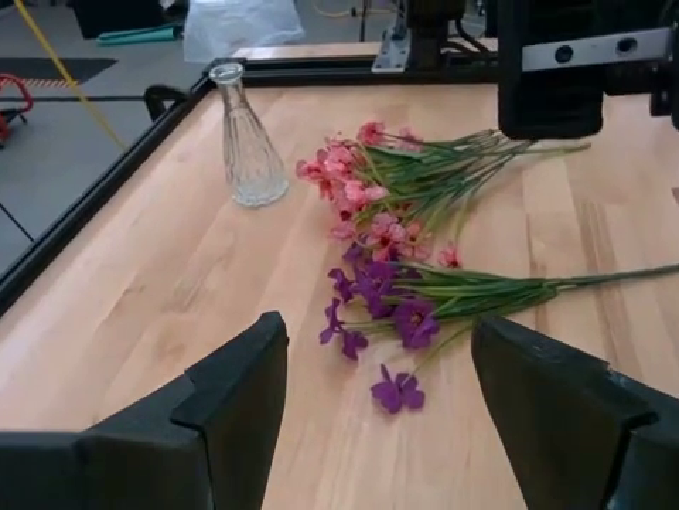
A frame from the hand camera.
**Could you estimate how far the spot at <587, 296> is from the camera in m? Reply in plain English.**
The camera sees the spot at <587, 296> at a depth of 0.377m.

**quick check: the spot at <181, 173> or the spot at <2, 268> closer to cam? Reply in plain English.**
Out of the spot at <181, 173> and the spot at <2, 268>, closest to the camera is the spot at <181, 173>.

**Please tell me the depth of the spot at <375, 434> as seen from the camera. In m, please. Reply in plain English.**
The spot at <375, 434> is at a depth of 0.313m.

